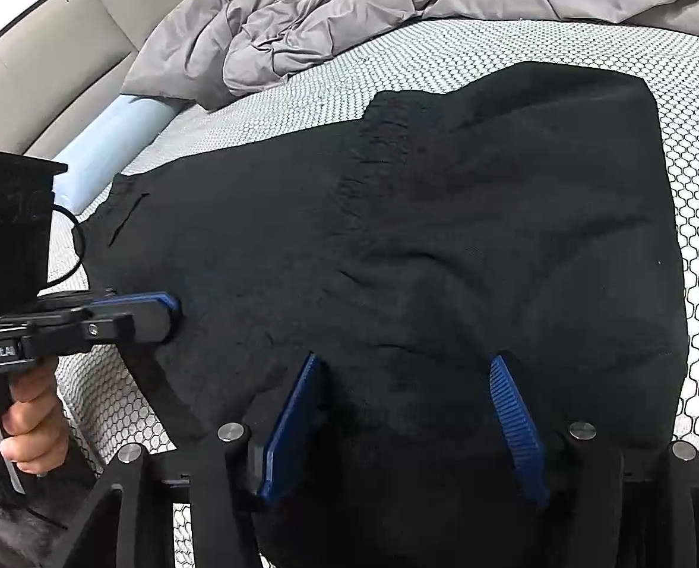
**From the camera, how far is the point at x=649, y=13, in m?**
The point at x=649, y=13 sits about 0.232 metres away.

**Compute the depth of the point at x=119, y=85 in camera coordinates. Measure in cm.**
Its depth is about 106.5 centimetres.

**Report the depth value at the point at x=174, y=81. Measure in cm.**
Close to 74.3 centimetres.

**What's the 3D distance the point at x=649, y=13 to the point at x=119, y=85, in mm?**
Around 1574 millimetres.

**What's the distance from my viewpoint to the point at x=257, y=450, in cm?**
The point at x=257, y=450 sits about 7.4 centimetres away.

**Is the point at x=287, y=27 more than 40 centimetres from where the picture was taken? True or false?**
true

